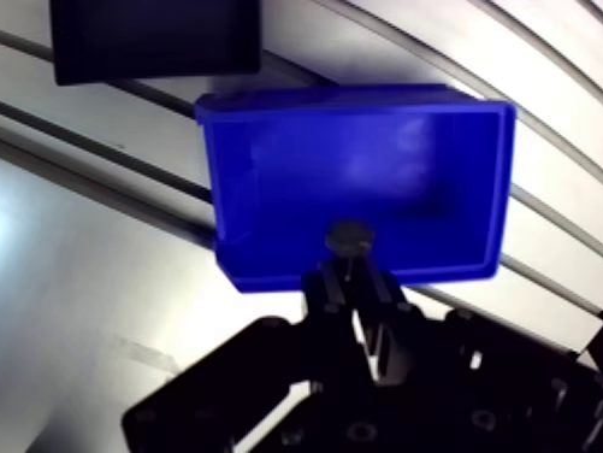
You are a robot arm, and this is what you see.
quick q: the shallow dark rectangular tray located at (154, 43) under 50 centimeters from the cam? Answer yes or no. yes
Camera-to-rectangular open-topped blue plastic bin located at (275, 169) range? (Unit: centimeters) Just the number. 30.0
How much distance lies between the rectangular open-topped blue plastic bin located at (275, 169) and the shallow dark rectangular tray located at (154, 43), point to point? (Unit: centimeters) Just the number. 11.2
Guess how far point (135, 276) is from the lens. (Unit: centimeters) Just the number. 31.9
